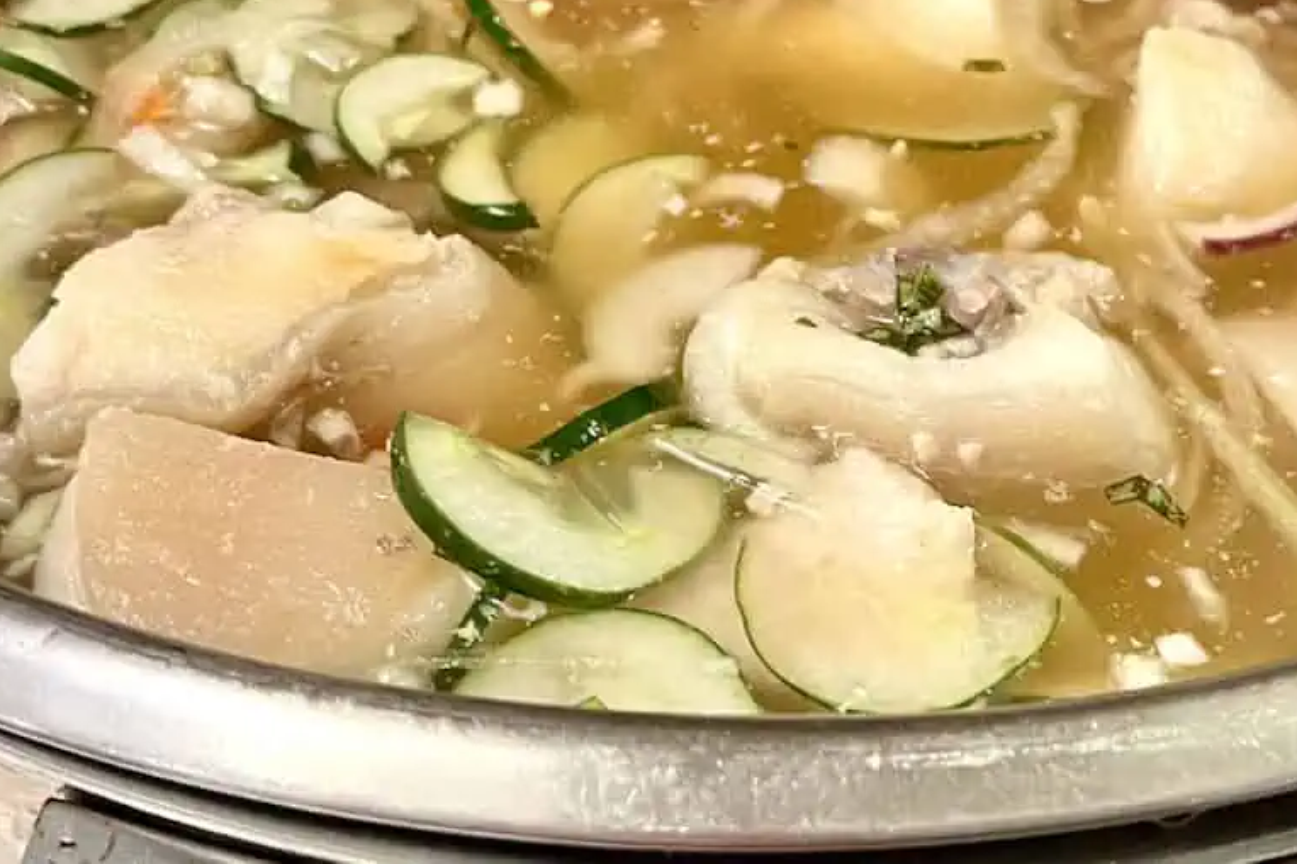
<question>Can u tell how long the sliced green cucumber @ column 552, row 511 is
(in meters) Tell me briefly.</question>
<answer>0.044 m or so.</answer>
<question>From where this photo was taken, how far away is the sliced green cucumber @ column 552, row 511? (in meters) Tell me briefly.</question>
<answer>The camera is 0.438 m from the sliced green cucumber @ column 552, row 511.</answer>
<question>Could you estimate how far the shredded onion @ column 1005, row 196 is from the camera? (in meters) Tell me briefly.</question>
<answer>Roughly 0.499 m from the viewpoint.</answer>
